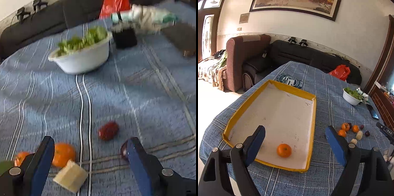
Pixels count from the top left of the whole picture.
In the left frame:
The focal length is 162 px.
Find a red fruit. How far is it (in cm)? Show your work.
Location: (107, 131)
Opposite edges: (98, 137), (118, 125)
Size in the image = √((118 - 98)² + (137 - 125)²) = 23 px
Real size ≈ 3.2 cm
Depth = focal length · real size / size in the image = 162 · 3.2 / 23 = 22.5 cm
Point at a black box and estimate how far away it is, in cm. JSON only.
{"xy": [125, 37], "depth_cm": 35.8}
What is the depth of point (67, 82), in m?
0.335
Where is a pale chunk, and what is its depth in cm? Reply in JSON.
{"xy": [70, 176], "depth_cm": 17.2}
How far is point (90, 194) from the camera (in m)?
0.172
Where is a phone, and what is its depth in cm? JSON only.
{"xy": [187, 40], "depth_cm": 29.0}
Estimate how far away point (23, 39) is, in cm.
146.0
